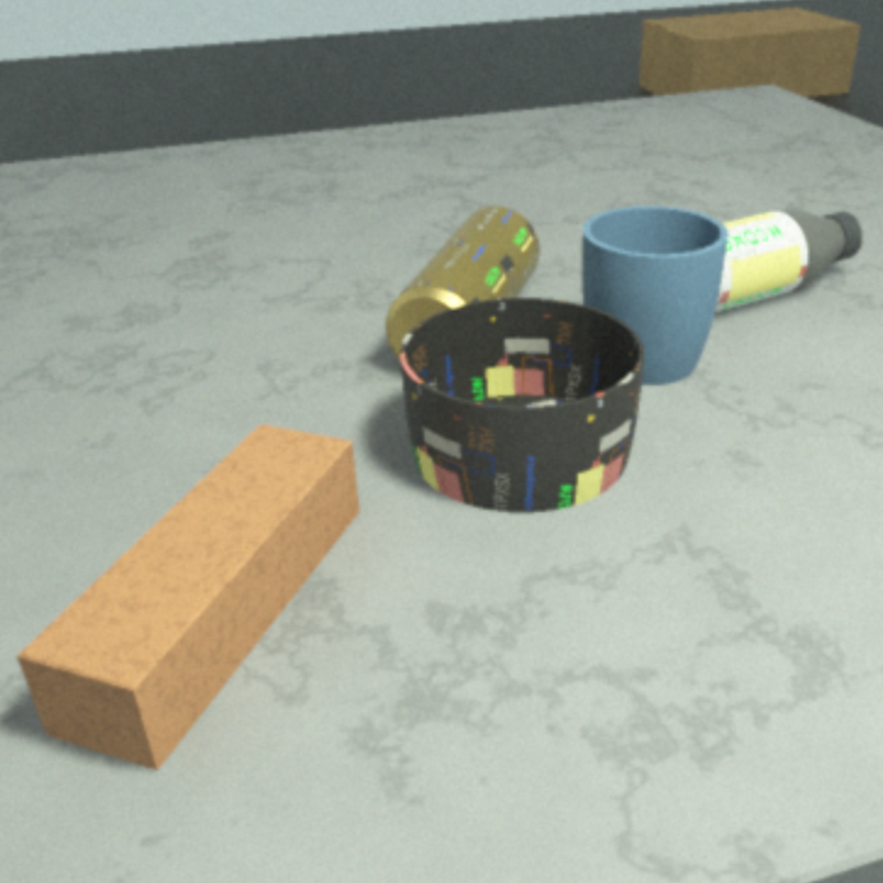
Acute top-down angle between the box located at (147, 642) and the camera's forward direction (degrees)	23°
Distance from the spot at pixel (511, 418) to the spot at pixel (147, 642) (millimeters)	163 millimetres
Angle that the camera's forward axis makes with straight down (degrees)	58°
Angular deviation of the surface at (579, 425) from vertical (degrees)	1°
